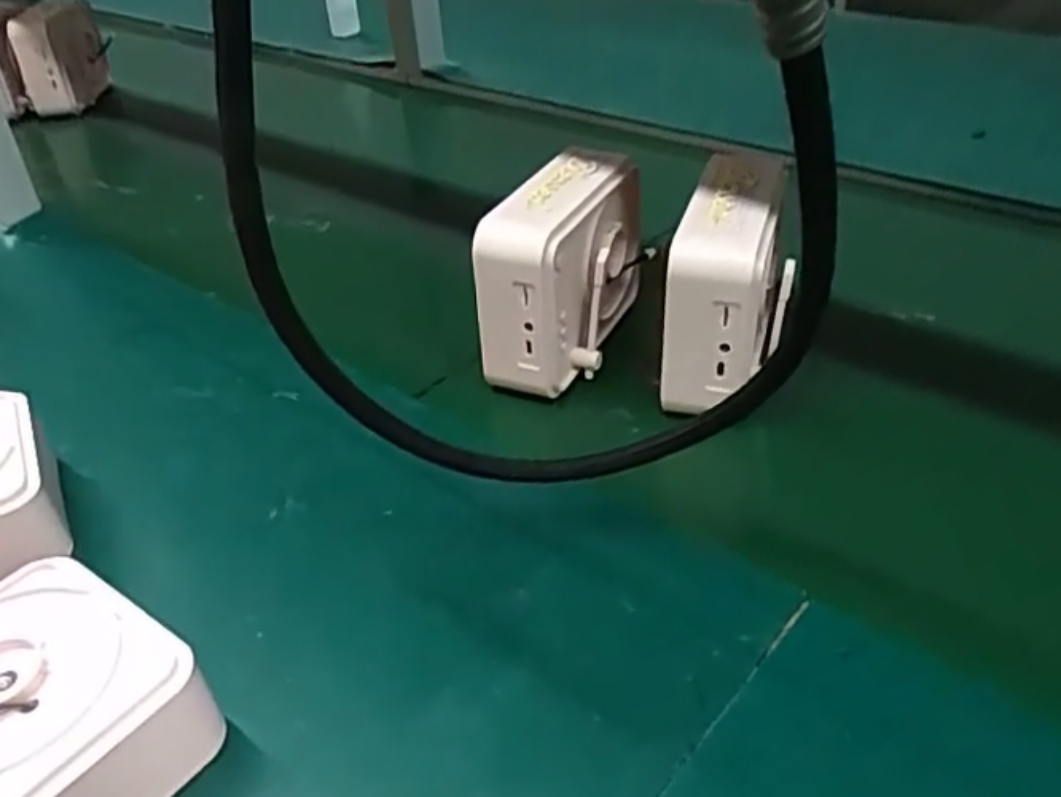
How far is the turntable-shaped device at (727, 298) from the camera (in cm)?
45.9
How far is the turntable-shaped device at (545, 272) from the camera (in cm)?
50.2
